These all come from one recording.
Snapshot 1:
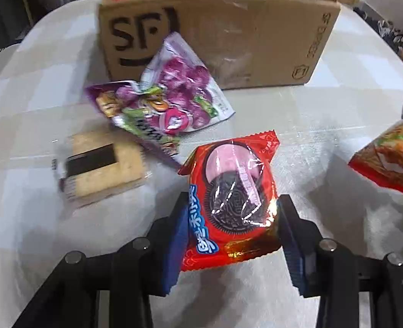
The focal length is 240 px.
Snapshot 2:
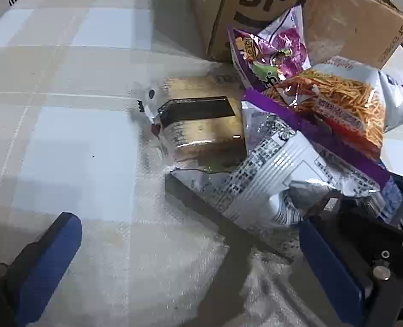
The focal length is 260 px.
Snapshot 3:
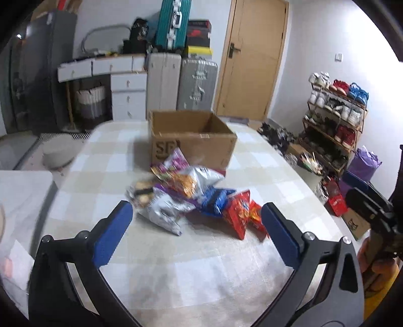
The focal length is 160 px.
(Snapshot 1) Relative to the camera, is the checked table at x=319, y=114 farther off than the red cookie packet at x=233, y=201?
Yep.
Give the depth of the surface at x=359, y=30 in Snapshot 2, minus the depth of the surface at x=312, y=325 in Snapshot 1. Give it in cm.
7.0 cm.
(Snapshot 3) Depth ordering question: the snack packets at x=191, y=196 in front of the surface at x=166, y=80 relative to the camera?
Yep.
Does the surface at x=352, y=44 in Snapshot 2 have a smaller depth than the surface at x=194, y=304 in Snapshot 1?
Nope.
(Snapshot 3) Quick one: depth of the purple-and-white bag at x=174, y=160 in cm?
36.2 cm.
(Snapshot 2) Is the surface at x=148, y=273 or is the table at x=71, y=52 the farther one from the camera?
The table at x=71, y=52.
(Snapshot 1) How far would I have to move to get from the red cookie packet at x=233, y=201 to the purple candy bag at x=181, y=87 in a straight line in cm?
10.7 cm.
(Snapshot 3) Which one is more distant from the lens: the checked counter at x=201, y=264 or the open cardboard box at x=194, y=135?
The open cardboard box.
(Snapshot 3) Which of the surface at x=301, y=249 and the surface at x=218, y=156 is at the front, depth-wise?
The surface at x=301, y=249.
